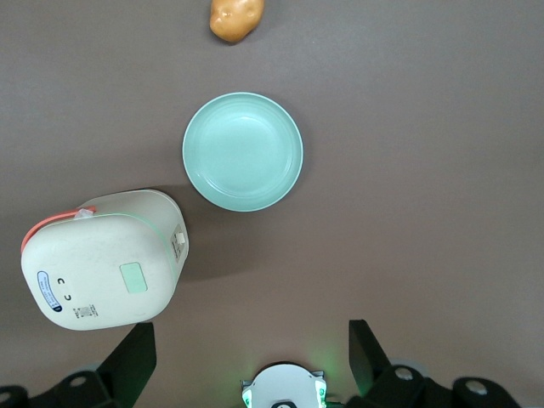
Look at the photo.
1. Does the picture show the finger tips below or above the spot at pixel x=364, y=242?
below
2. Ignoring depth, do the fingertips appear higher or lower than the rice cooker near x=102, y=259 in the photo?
lower
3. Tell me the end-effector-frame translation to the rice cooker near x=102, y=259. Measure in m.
left 0.215 m / down 0.051 m / forward 0.259 m
